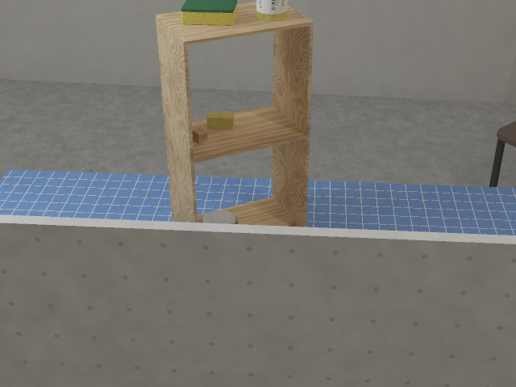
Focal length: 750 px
The sponge at (x=209, y=12) sits 4.8 feet from the camera.
Looking through the camera, the block at (x=220, y=121) is about 5.3 feet away.
The camera is separated from the surface at (x=189, y=36) by 4.6 feet.
From the viewpoint of this photo, the cube at (x=199, y=135) is 5.2 feet away.
Relative to the camera, the surface at (x=60, y=315) sits at a depth of 3.6 feet.
Of the surface at (x=221, y=216) and the surface at (x=422, y=30), the one sitting further away is the surface at (x=422, y=30).
The surface at (x=414, y=143) has a depth from the camera of 11.8 feet.
A string stretched from the sponge at (x=209, y=12) to the surface at (x=414, y=143) would measure 7.6 feet.
